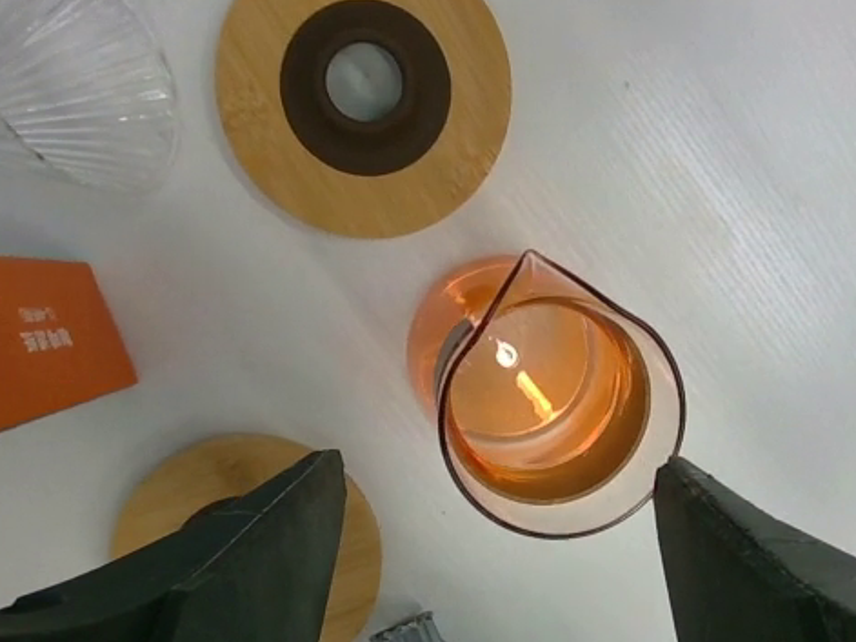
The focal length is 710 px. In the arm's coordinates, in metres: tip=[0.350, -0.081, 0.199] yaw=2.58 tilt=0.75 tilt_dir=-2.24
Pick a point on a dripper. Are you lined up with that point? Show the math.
Dripper: pixel (55, 55)
Spot straight below the gripper: (461, 379)
Error right in the image: about -0.162 m
Error up in the image: about 0.136 m
Image right, in the arm's axes = (cos(yaw), sin(yaw)) = (cos(2.58), sin(2.58)) = (-0.846, 0.533)
Image up, in the arm's axes = (-sin(yaw), cos(yaw)) = (-0.533, -0.846)
Move = error right * image right + error up * image up = -0.162 * (-0.846, 0.533) + 0.136 * (-0.533, -0.846) = (0.065, -0.201) m
Goal = tip + move = (0.350, -0.081) + (0.065, -0.201) = (0.415, -0.282) m
Distance to move = sqrt(0.065^2 + (-0.201)^2) = 0.211 m
Lined up (within 0.02 m)? 0.211 >= 0.02, so no
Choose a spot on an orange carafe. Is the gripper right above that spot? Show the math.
Orange carafe: pixel (546, 402)
Spot straight below the gripper: (461, 379)
Error right in the image: about 0.039 m
Error up in the image: about -0.012 m
Image right, in the arm's axes = (cos(yaw), sin(yaw)) = (cos(2.58), sin(2.58)) = (-0.846, 0.533)
Image up, in the arm's axes = (-sin(yaw), cos(yaw)) = (-0.533, -0.846)
Move = error right * image right + error up * image up = 0.039 * (-0.846, 0.533) + (-0.012) * (-0.533, -0.846) = (-0.027, 0.031) m
Goal = tip + move = (0.350, -0.081) + (-0.027, 0.031) = (0.323, -0.050) m
Distance to move = sqrt((-0.027)^2 + 0.031^2) = 0.041 m
Lined up (within 0.02 m)? 0.041 >= 0.02, so no
